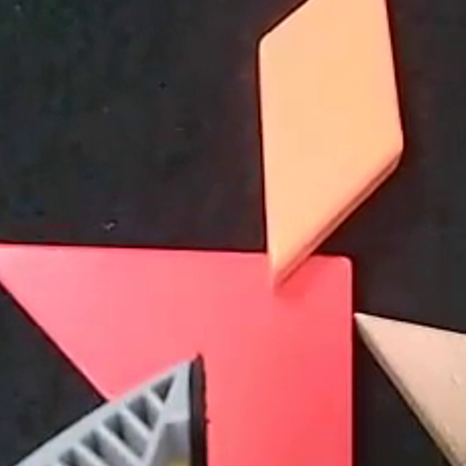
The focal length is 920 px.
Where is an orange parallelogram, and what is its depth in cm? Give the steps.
Position in the image: (330, 108)
Edge pixels: (261, 119), (399, 111)
Span in pixels = sqrt((399 - 261)^2 + (119 - 111)^2) = 138 px
True span ≈ 2.6 cm
Depth = focal length * true span / span in pixels = 920 * 2.6 / 138 = 17.3 cm
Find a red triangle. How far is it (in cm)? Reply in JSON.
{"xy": [230, 342], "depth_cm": 16.7}
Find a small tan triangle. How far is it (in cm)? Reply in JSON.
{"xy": [456, 381], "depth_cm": 16.6}
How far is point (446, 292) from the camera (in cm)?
17.3
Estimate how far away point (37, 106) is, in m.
0.184
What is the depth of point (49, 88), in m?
0.185
